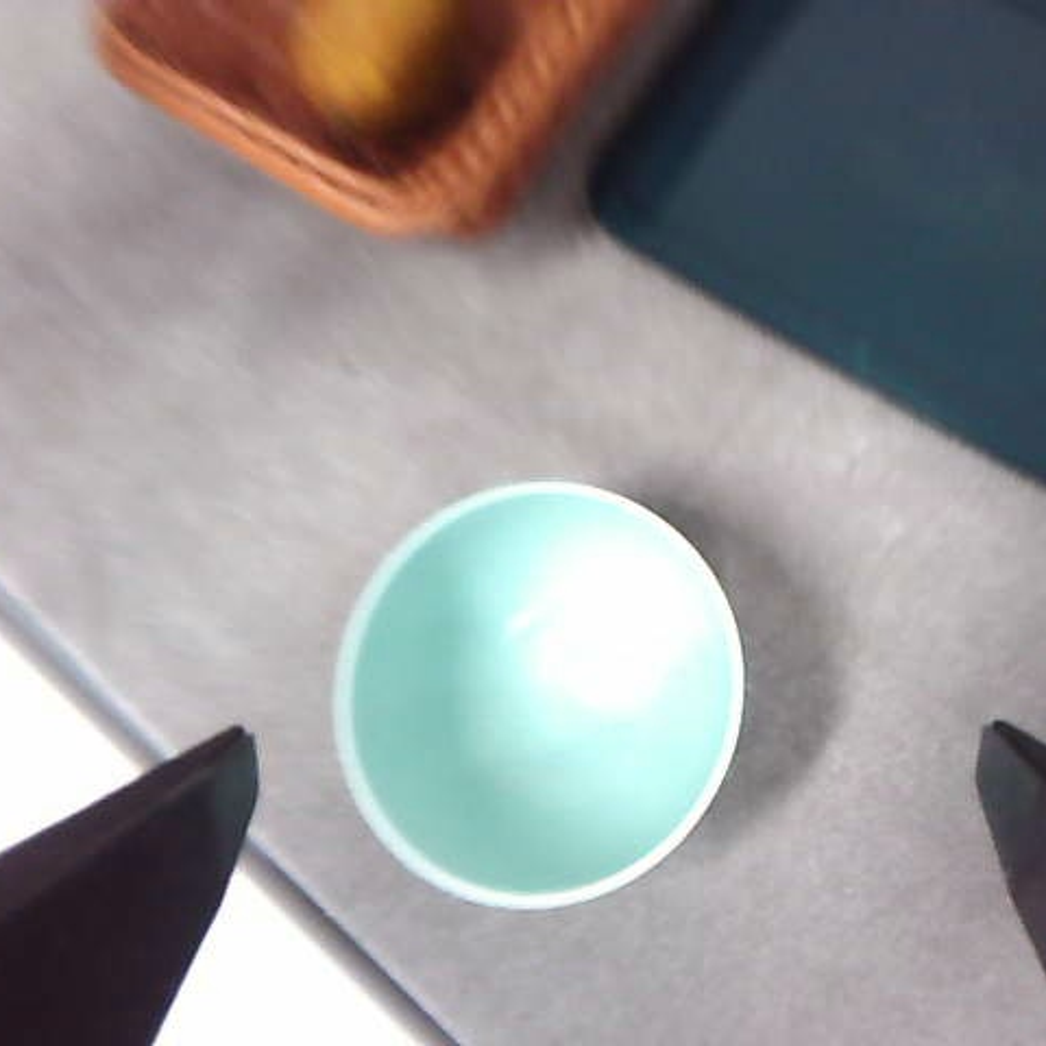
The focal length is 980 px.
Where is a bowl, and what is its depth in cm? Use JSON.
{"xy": [539, 694], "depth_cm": 32.9}
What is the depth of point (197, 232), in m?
0.420
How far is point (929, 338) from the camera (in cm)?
33.1
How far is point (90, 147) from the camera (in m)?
0.447
